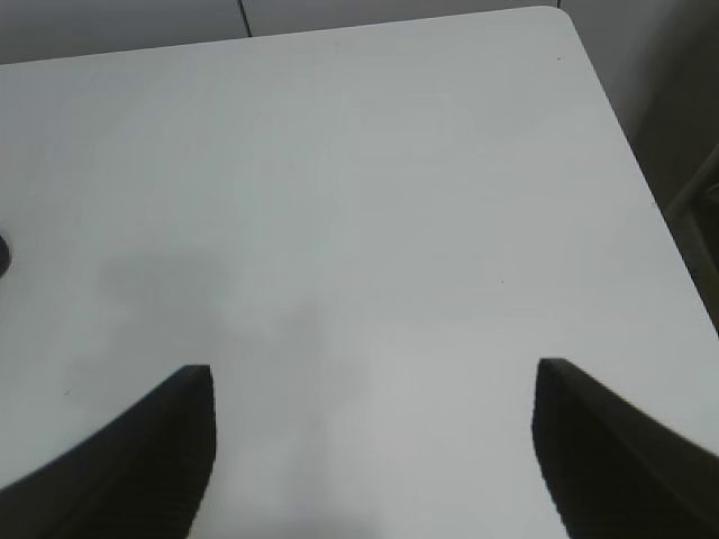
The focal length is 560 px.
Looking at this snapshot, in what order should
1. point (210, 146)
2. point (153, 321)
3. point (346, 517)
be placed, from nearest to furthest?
point (346, 517) → point (153, 321) → point (210, 146)

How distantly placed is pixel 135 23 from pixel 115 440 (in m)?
0.623

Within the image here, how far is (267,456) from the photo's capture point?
340mm

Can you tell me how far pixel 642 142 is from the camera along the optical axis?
2.742ft

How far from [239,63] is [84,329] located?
0.297m

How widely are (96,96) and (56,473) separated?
53.5 cm

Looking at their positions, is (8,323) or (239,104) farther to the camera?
(239,104)

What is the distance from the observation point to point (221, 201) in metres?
0.455

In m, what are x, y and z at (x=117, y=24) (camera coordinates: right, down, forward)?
(-0.260, -0.242, 0.608)

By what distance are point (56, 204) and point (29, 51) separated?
0.276 m

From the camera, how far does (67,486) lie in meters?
0.074

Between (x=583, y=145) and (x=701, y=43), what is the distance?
36.5 cm

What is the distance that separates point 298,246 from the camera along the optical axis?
1.397ft

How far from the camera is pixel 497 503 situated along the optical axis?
12.50 inches

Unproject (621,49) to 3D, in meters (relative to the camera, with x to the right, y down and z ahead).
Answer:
(0.321, -0.245, 0.695)

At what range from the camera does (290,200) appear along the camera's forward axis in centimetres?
45.2

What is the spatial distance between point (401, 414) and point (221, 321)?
0.140 m

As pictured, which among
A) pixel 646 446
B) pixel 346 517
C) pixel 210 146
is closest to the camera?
pixel 646 446

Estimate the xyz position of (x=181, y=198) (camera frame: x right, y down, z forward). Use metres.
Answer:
(-0.145, -0.042, 0.459)

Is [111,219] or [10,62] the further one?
[10,62]

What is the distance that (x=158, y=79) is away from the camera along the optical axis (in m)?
0.547

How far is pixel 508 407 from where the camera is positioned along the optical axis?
1.142 feet

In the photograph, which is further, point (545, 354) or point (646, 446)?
point (545, 354)
